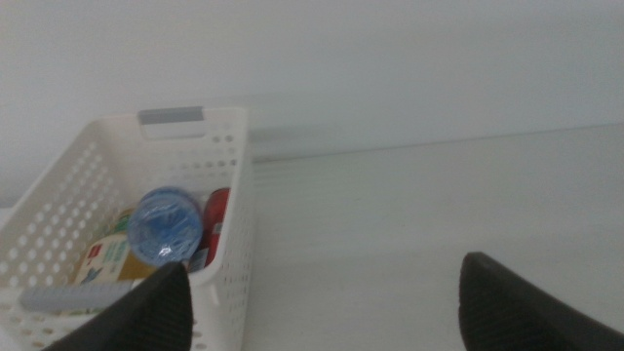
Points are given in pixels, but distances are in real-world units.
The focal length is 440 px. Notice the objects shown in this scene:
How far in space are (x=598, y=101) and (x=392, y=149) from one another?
31.8 centimetres

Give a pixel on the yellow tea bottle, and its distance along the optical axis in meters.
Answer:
(108,262), 0.415 meters

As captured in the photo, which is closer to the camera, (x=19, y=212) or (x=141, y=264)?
(x=19, y=212)

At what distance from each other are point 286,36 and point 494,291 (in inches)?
20.16

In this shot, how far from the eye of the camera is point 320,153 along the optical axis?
676 mm

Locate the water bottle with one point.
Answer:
(164, 226)

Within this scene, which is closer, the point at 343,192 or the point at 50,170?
the point at 50,170

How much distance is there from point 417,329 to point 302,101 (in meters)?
0.342

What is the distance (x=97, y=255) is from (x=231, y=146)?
0.181 metres

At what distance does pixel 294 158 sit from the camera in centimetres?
66.3

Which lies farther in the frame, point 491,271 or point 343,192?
point 343,192

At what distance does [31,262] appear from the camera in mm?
369

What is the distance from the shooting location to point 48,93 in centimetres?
57.1

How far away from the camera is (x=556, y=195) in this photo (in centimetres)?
54.6

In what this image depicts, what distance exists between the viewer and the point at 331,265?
1.576 ft

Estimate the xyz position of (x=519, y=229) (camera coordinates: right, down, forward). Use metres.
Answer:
(0.234, 0.062, 0.503)

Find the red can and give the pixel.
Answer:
[215, 219]

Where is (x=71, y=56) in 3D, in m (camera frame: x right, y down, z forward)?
(-0.296, -0.147, 0.546)

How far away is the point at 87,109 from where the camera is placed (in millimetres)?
591

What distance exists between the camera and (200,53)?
0.563 m
